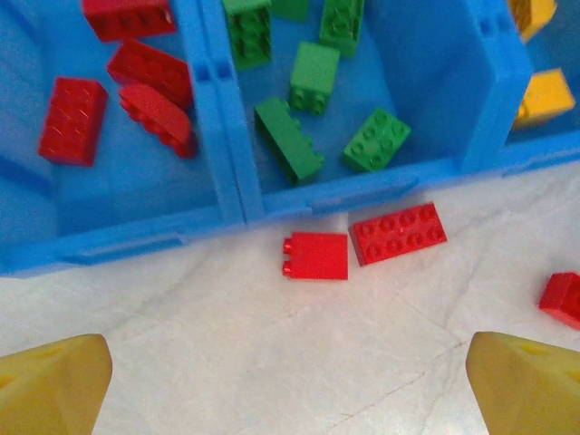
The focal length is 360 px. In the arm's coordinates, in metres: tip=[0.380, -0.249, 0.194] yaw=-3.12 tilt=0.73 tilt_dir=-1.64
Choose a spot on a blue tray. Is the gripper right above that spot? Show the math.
Blue tray: at (136, 243)
Going straight down, the gripper lands at: (268, 330)
Gap right in the image ≈ -0.083 m
Gap up in the image ≈ 0.055 m
Image right, in the arm's axes = (cos(yaw), sin(yaw)) = (cos(-3.12), sin(-3.12)) = (-1.000, -0.022)
Image up, in the arm's axes = (-sin(yaw), cos(yaw)) = (0.022, -1.000)
Move = gap right × image right + gap up × image up = -0.083 × (-1.000, -0.022) + 0.055 × (0.022, -1.000) = (0.084, -0.053) m
New position = tip + move = (0.380, -0.249) + (0.084, -0.053) = (0.464, -0.302) m
Distance to move = √(0.084² + (-0.053)²) = 0.099 m
Lined up (within 0.02 m)? 0.099 ≥ 0.02, so no
